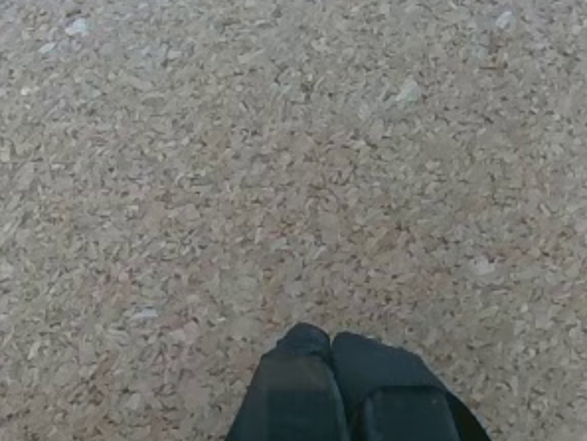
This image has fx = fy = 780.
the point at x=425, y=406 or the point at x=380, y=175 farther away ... The point at x=380, y=175
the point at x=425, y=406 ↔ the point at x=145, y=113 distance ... 7.8 centimetres
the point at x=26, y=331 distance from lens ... 10.9 centimetres
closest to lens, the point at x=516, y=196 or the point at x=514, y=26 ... The point at x=516, y=196
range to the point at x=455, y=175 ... 12.4 centimetres
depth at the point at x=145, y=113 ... 13.2 centimetres
